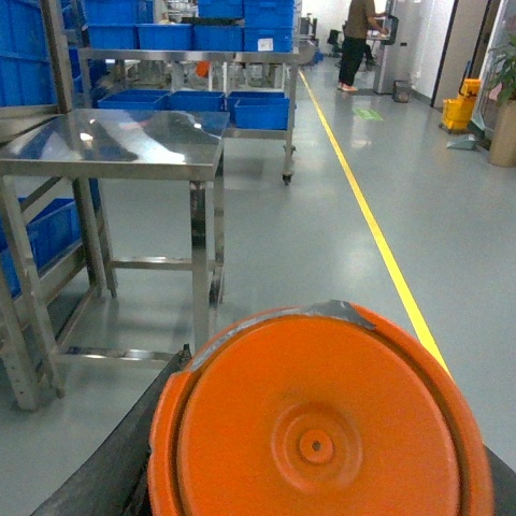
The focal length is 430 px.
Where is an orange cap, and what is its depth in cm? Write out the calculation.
Pixel: (314, 409)
Endpoints: (158, 409), (468, 409)
Size in pixels = 468 − 158 = 310 px
Actual size ≈ 4.9 cm
Depth = focal length × actual size / size in pixels = 430 × 4.9 / 310 = 6.8 cm
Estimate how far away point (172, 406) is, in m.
0.072
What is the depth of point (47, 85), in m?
1.456
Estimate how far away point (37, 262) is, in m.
1.524
